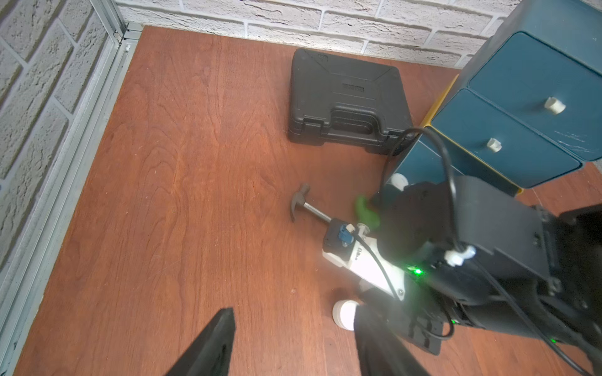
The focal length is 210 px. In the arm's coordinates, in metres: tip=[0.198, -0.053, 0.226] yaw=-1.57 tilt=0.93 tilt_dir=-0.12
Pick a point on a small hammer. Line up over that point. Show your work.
Small hammer: at (298, 200)
Going straight down, the gripper lands at: (271, 305)
Offset right in the picture ≈ 0.035 m
Offset up in the picture ≈ 0.146 m
Picture right, in the arm's axes = (cos(yaw), sin(yaw)) = (cos(-1.57), sin(-1.57)) = (0.001, -1.000)
Picture up, in the arm's axes = (-sin(yaw), cos(yaw)) = (1.000, 0.001)
Move = offset right × picture right + offset up × picture up = 0.035 × (0.001, -1.000) + 0.146 × (1.000, 0.001) = (0.146, -0.035) m
New position = tip + move = (0.198, -0.053) + (0.146, -0.035) = (0.344, -0.088) m
Length of the move = √(0.146² + (-0.035)²) = 0.150 m
Lined up already (within 0.02 m)? 0.150 ≥ 0.02, so no
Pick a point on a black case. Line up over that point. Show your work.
Black case: at (348, 97)
Going straight down, the gripper lands at: (271, 305)
Offset right in the picture ≈ 0.120 m
Offset up in the picture ≈ 0.323 m
Picture right, in the arm's axes = (cos(yaw), sin(yaw)) = (cos(-1.57), sin(-1.57)) = (0.001, -1.000)
Picture up, in the arm's axes = (-sin(yaw), cos(yaw)) = (1.000, 0.001)
Move = offset right × picture right + offset up × picture up = 0.120 × (0.001, -1.000) + 0.323 × (1.000, 0.001) = (0.323, -0.120) m
New position = tip + move = (0.198, -0.053) + (0.323, -0.120) = (0.521, -0.173) m
Length of the move = √(0.323² + (-0.120)²) = 0.345 m
Lined up already (within 0.02 m)? 0.345 ≥ 0.02, so no
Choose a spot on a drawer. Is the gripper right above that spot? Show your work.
Drawer: at (530, 159)
Going straight down, the gripper lands at: (271, 305)
Offset right in the picture ≈ 0.346 m
Offset up in the picture ≈ 0.173 m
Picture right, in the arm's axes = (cos(yaw), sin(yaw)) = (cos(-1.57), sin(-1.57)) = (0.001, -1.000)
Picture up, in the arm's axes = (-sin(yaw), cos(yaw)) = (1.000, 0.001)
Move = offset right × picture right + offset up × picture up = 0.346 × (0.001, -1.000) + 0.173 × (1.000, 0.001) = (0.173, -0.346) m
New position = tip + move = (0.198, -0.053) + (0.173, -0.346) = (0.371, -0.399) m
Length of the move = √(0.173² + (-0.346)²) = 0.387 m
Lined up (within 0.02 m)? 0.387 ≥ 0.02, so no
